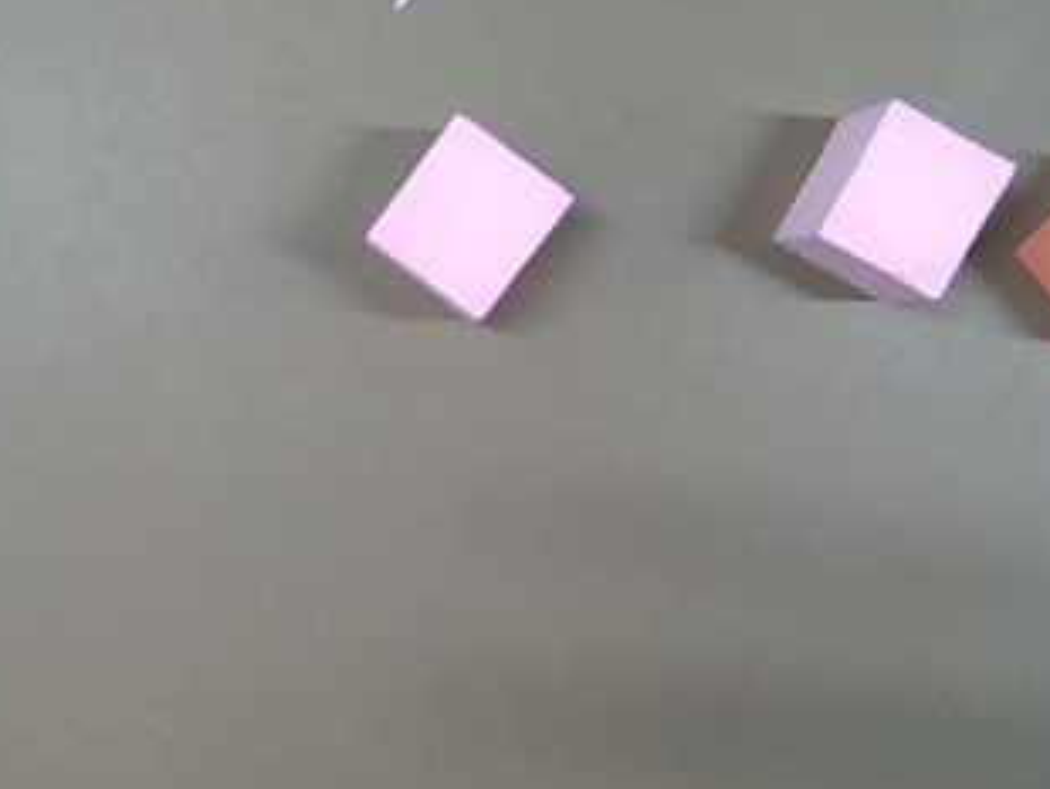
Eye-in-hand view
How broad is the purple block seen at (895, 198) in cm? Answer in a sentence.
My estimate is 7.5 cm.
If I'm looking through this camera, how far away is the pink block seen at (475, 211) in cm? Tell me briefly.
Roughly 54.0 cm from the viewpoint.
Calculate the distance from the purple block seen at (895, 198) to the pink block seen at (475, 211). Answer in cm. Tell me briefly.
~17.5 cm
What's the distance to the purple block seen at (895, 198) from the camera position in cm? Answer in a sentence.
The depth is 54.2 cm.
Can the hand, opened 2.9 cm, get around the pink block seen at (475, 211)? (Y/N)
N.
